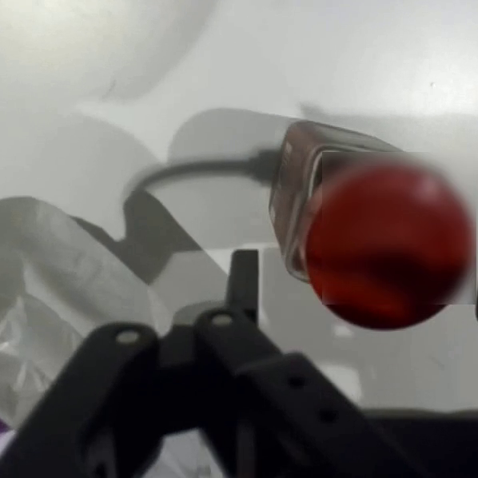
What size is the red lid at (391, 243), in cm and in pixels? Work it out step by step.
Actual size: about 4.3 cm
Endpoints: (303, 258), (472, 231)
Size in pixels = sqrt((472 - 303)^2 + (258 - 231)^2) = 171 px
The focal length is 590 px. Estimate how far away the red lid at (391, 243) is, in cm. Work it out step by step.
Depth = focal length * actual size / size in pixels = 590 * 4.3 / 171 = 14.8 cm
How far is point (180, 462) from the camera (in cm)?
21.8
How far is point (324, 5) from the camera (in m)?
0.233
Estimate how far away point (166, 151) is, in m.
0.245
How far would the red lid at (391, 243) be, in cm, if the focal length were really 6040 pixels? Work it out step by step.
Depth = focal length * actual size / size in pixels = 6040 * 4.3 / 171 = 151.9 cm
